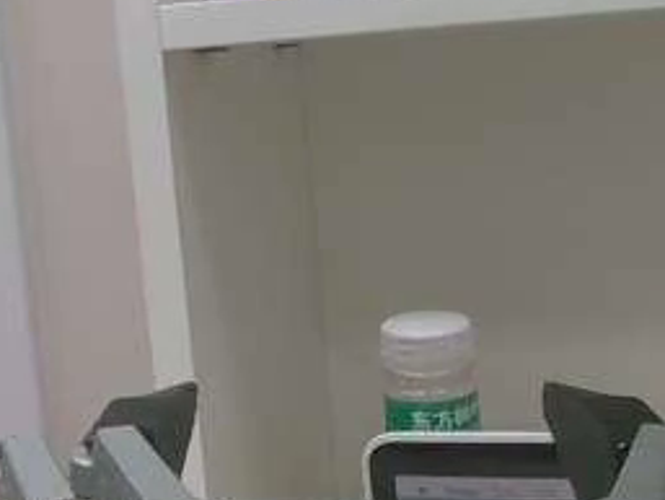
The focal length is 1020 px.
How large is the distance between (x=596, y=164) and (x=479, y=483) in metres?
0.36

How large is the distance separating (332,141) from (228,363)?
21.2 centimetres

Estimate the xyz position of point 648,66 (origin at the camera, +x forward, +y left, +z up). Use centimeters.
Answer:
(59.9, -18.8, 11.0)

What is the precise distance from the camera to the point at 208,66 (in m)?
0.46

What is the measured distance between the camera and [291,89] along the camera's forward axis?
2.005ft

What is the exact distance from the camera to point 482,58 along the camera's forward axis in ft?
2.02

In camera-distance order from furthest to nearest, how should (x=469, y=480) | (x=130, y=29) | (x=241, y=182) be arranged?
(x=241, y=182) > (x=130, y=29) > (x=469, y=480)

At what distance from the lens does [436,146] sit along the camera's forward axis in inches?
24.95

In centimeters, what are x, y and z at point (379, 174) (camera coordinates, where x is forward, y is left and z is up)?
(64.4, -3.0, 4.9)

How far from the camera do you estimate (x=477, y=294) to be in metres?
0.65

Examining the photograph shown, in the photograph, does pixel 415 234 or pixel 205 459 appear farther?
pixel 415 234

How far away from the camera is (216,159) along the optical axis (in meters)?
0.47

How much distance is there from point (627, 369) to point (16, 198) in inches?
16.53

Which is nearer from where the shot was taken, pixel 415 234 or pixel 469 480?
pixel 469 480

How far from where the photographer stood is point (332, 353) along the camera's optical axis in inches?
26.57

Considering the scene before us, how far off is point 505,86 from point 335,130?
11.0 cm

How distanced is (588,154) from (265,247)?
0.21 m

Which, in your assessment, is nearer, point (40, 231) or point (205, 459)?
point (205, 459)

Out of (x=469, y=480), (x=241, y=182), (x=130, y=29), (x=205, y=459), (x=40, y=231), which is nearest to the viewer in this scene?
(x=469, y=480)

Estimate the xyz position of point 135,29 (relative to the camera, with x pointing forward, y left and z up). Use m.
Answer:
(0.406, 0.080, 0.090)

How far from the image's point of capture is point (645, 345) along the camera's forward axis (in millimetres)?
634

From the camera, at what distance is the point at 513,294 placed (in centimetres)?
64.3

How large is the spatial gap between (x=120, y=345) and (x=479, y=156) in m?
0.28
